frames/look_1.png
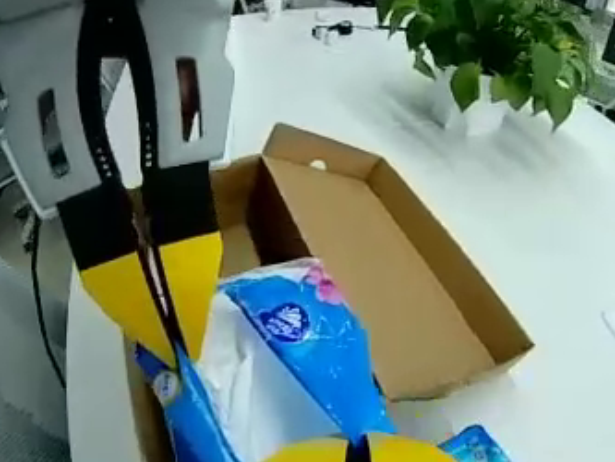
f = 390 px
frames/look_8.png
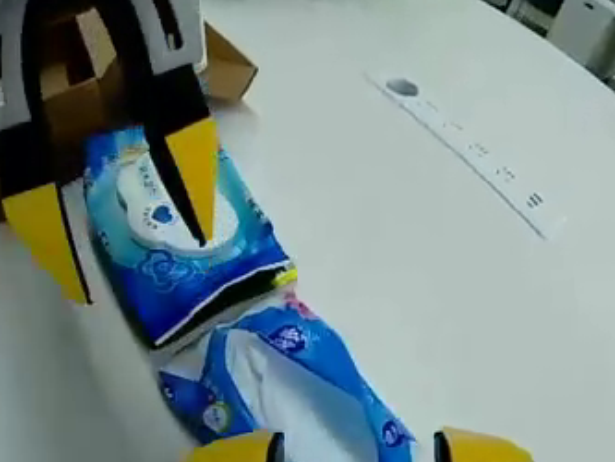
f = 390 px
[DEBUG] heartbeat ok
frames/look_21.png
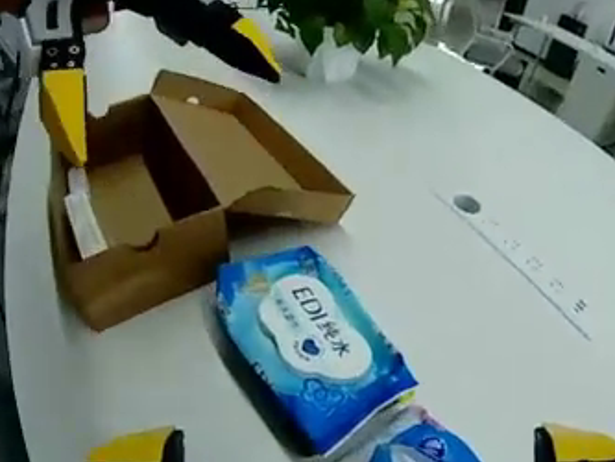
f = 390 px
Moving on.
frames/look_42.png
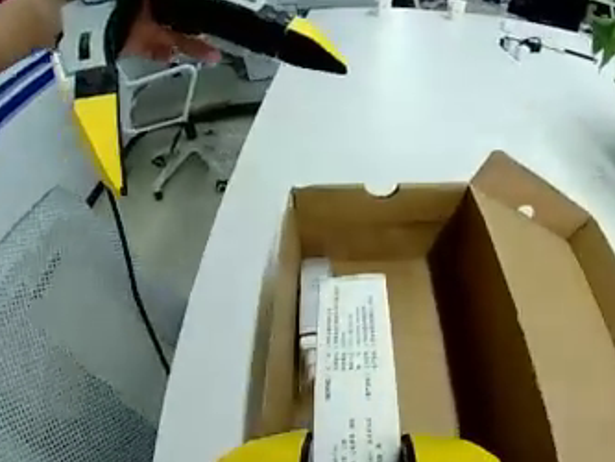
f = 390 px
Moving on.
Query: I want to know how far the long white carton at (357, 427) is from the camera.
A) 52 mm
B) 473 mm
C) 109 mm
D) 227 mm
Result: C)
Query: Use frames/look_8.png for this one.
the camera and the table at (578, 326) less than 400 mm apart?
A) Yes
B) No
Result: A)
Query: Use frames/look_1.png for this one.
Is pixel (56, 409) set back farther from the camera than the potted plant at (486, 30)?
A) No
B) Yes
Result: A)
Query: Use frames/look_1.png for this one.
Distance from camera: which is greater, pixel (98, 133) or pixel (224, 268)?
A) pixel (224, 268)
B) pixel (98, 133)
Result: A)
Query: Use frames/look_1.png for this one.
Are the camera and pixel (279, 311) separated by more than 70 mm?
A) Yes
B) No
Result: A)
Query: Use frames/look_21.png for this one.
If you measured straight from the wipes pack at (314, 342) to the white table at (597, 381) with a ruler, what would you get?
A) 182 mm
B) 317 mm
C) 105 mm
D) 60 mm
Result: B)
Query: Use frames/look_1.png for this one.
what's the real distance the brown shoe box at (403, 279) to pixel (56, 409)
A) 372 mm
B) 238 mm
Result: A)
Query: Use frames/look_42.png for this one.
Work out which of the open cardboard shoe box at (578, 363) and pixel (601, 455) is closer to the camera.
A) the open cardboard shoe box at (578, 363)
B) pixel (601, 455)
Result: B)
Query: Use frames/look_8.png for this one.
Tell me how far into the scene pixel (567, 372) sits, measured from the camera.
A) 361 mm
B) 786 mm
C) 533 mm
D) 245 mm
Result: D)
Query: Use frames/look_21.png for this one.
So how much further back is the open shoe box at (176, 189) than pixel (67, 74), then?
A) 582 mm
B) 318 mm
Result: B)
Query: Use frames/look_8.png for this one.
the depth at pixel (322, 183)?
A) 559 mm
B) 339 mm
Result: B)
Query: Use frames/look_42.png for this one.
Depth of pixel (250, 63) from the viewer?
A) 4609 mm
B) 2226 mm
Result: B)
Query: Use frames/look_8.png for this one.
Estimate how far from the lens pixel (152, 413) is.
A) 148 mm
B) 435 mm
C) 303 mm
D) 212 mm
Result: D)
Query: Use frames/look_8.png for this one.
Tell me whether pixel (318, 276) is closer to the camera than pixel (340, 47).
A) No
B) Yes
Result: B)
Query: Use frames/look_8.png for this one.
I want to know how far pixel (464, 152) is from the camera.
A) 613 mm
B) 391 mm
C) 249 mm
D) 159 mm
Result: B)
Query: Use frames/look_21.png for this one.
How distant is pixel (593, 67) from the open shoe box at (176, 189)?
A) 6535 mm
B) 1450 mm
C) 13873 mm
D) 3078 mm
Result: D)
